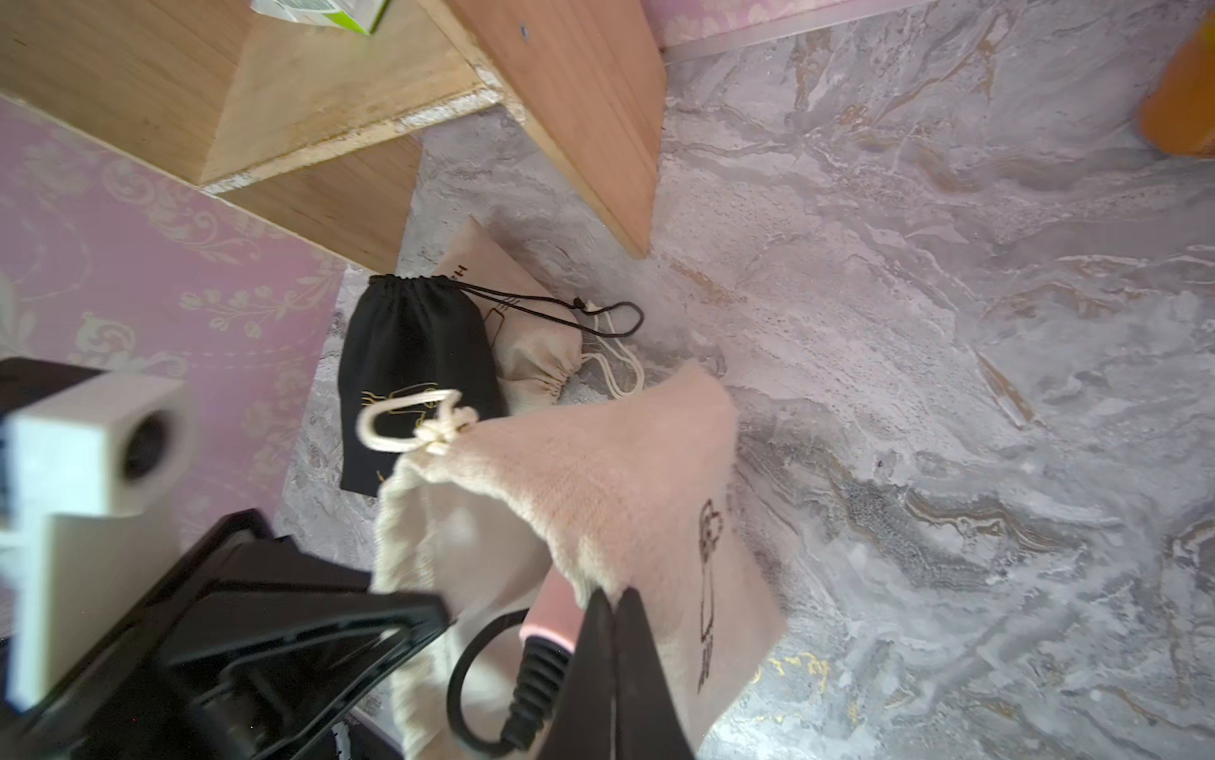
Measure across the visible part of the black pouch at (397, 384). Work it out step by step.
True size ≈ 14.0 cm
Edge pixels: (338, 386), (497, 381)
Size in the image = √((497 − 338)² + (386 − 381)²) = 159 px
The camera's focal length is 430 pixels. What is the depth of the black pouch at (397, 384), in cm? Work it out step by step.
Distance from the camera = focal length × true size ÷ size in the image = 430 × 14.0 ÷ 159 = 37.9 cm
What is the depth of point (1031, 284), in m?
0.286
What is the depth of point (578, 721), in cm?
6.2
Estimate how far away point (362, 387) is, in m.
0.363
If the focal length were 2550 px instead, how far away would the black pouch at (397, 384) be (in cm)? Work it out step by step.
Distance from the camera = focal length × true size ÷ size in the image = 2550 × 14.0 ÷ 159 = 224.5 cm
